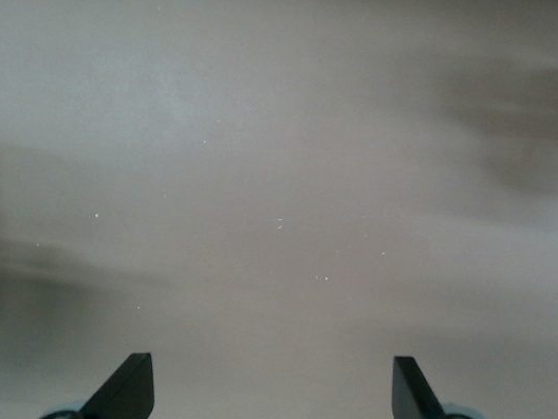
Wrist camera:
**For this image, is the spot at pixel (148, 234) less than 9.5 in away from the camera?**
No

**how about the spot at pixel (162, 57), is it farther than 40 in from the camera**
No

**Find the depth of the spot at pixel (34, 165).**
24.1 in

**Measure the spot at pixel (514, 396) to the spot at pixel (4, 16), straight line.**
35.3 in

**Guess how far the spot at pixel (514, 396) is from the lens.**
21.8 in

